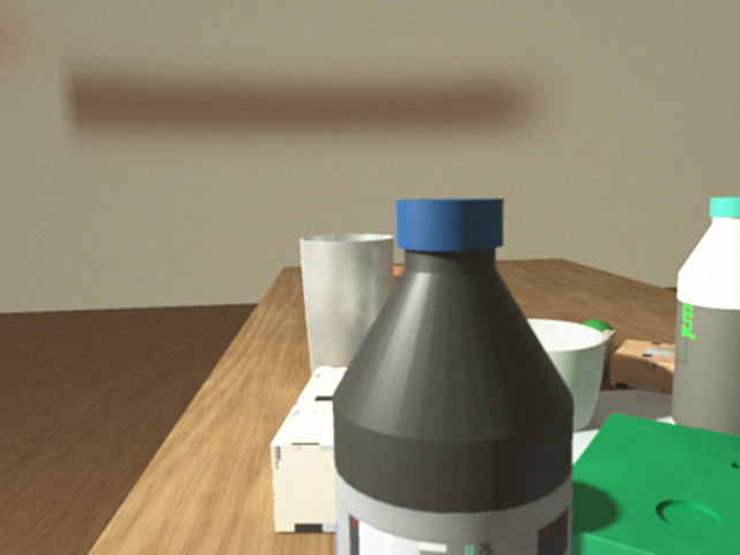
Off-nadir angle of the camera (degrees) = 82
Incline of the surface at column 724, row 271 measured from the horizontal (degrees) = 61
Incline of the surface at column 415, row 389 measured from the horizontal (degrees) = 59
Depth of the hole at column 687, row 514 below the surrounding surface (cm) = 0.3
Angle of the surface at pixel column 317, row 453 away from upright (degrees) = 0
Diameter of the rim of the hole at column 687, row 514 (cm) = 3.0
